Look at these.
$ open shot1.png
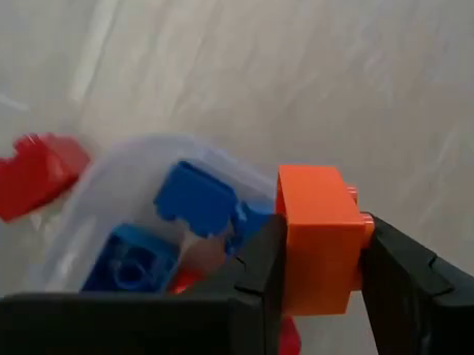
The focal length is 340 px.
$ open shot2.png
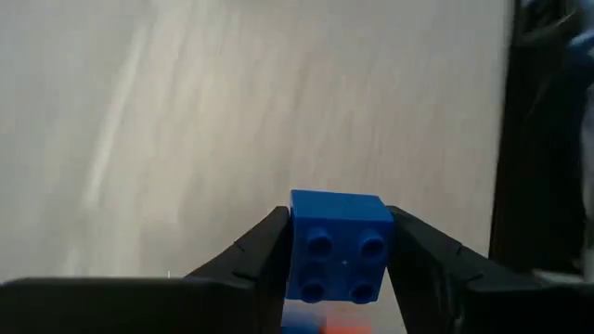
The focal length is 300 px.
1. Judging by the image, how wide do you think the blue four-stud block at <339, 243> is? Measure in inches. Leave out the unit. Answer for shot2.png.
1.1
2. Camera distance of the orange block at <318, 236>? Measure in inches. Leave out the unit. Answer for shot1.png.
3.1
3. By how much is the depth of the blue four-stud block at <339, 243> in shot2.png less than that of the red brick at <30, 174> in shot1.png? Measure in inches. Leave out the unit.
1.7
